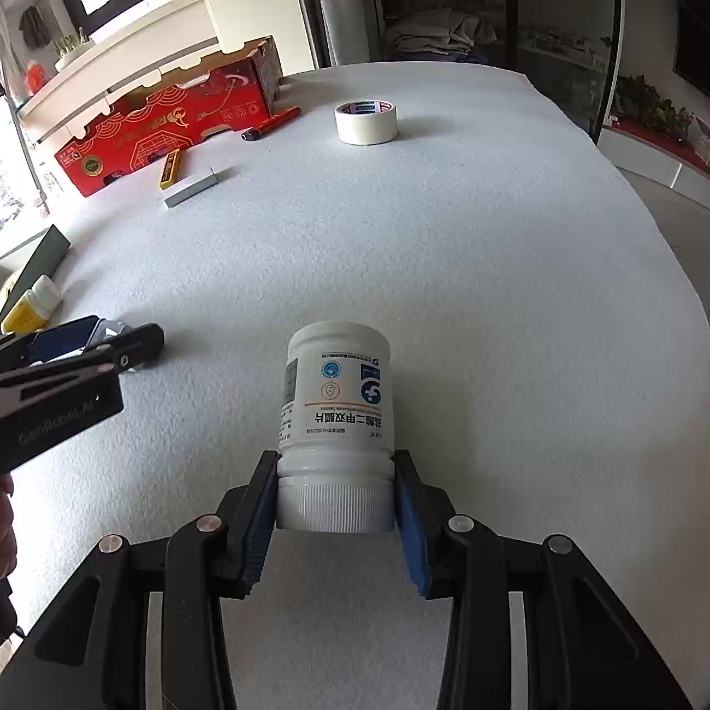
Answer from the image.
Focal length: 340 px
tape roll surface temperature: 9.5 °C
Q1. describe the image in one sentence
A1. A black two-jaw gripper holds a white bottle by its cap end over a pale covered table, with a roll of tape, a red box, some small items and a second gripper around it.

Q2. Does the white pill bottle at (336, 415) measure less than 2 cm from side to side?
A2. No

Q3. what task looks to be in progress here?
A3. A gripper is picking up or placing a white pill bottle on a table.

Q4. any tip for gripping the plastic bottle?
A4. Grip gently, don't crush it.

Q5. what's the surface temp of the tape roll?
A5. 9.5 °C

